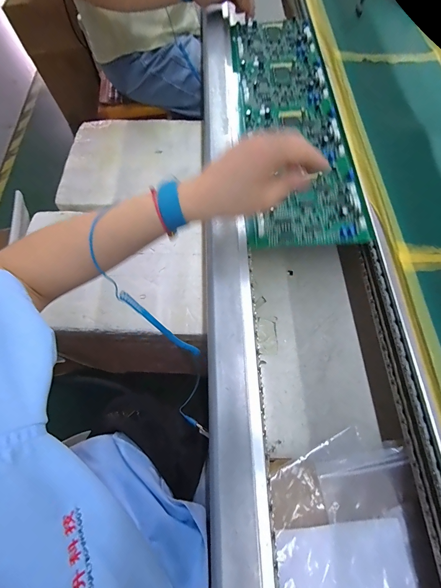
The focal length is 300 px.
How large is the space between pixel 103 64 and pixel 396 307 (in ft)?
3.241

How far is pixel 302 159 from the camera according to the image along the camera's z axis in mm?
276

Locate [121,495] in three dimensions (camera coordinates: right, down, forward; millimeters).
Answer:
(-109, 221, 325)

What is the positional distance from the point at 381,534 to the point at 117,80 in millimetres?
1113

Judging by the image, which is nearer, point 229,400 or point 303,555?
point 229,400

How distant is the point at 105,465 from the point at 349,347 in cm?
34.7

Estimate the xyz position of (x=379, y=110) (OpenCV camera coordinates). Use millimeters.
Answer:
(239, -276, 445)

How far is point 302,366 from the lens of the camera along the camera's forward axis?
1.302 ft

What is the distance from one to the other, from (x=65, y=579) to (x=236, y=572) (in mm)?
125

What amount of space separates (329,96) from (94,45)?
74.1 cm

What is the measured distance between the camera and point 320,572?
0.994 ft

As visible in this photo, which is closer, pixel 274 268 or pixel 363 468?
pixel 363 468

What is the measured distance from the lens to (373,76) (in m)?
0.470

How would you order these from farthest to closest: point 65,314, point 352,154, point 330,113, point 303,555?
point 65,314 > point 330,113 > point 352,154 > point 303,555

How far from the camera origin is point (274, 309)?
43.3 cm

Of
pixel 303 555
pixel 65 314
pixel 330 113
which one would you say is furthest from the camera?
pixel 65 314

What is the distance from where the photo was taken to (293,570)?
0.304 meters

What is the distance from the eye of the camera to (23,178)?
1556 mm

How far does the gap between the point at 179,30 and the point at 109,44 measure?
0.192m

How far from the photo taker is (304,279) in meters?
0.449

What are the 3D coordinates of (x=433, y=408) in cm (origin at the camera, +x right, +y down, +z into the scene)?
(19.5, 10.5, 27.1)

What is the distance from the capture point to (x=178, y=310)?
1.891 ft

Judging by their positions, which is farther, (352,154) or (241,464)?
(352,154)
